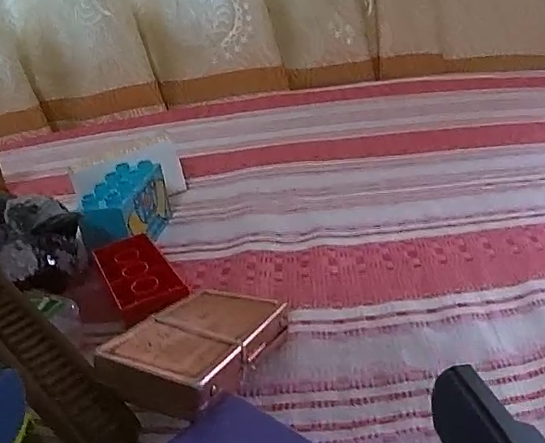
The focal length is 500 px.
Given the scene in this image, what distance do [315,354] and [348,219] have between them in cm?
11.3

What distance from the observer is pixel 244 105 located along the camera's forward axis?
1.818ft

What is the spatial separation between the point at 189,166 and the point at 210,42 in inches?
8.73

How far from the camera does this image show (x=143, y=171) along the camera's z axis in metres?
0.297

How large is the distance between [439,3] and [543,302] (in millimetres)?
451

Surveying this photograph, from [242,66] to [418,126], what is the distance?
0.793ft

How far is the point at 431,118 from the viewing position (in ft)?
1.436

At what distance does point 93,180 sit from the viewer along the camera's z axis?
1.064 feet

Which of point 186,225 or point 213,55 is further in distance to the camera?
point 213,55

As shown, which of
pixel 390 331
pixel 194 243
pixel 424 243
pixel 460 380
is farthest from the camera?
pixel 194 243

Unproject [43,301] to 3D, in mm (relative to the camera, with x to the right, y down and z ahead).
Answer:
(-101, 36, 203)

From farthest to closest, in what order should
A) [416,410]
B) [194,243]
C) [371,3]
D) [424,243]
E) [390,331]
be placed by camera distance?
1. [371,3]
2. [194,243]
3. [424,243]
4. [390,331]
5. [416,410]

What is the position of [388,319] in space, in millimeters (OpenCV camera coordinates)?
(50, 42, 208)

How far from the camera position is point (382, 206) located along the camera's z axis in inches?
11.82

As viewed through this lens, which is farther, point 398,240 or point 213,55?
point 213,55

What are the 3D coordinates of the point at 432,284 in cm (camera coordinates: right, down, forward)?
(7.6, 2.9, 22.5)

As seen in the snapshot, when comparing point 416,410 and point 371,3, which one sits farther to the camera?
point 371,3

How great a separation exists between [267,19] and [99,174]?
1.032 feet

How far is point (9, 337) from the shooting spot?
6.57 inches

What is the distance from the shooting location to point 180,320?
0.183 m

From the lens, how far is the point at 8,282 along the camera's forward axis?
18.2 centimetres

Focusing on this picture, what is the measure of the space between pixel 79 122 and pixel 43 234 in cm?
42.2

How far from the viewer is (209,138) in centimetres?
46.8
